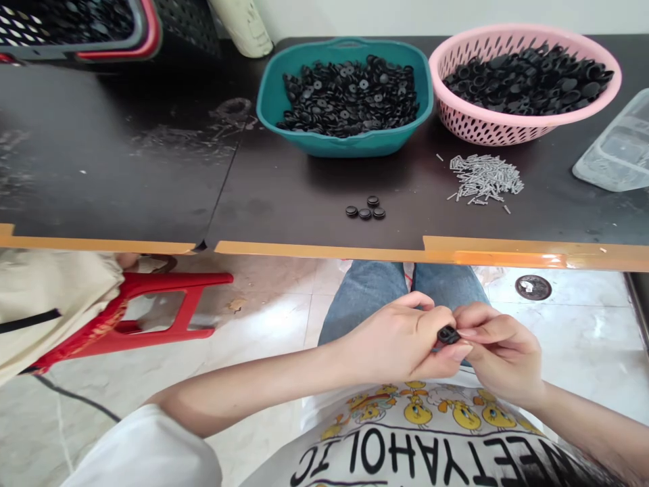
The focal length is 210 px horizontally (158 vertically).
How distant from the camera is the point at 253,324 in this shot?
3.620 ft

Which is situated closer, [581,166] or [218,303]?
[581,166]

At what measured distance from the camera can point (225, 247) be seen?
1.100ft

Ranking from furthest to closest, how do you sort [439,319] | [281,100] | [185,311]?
[185,311] > [281,100] > [439,319]

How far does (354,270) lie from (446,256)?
263 mm

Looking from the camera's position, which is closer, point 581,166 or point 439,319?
point 439,319

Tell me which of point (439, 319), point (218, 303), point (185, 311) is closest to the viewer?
point (439, 319)

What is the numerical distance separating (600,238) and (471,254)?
0.176 m

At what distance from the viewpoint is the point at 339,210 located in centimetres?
31.4

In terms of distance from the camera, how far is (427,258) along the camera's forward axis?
0.839 feet

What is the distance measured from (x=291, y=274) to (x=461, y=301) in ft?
2.806

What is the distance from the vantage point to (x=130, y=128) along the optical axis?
456mm

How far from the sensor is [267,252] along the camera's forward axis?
31.9 centimetres

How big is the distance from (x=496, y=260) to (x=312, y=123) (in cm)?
34.0

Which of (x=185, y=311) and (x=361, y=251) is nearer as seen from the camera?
(x=361, y=251)

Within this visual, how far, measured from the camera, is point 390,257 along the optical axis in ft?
0.879

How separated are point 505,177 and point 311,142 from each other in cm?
27.4

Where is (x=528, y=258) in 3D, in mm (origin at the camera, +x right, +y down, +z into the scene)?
(258, 25, 220)

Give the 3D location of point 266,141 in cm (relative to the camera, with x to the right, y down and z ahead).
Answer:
(-8.8, -21.9, 38.0)

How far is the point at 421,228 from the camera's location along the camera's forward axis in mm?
270

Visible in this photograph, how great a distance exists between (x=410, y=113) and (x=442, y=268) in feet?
1.271

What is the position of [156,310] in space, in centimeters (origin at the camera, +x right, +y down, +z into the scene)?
(-80.4, 44.2, 129.4)

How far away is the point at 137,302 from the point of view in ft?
4.304
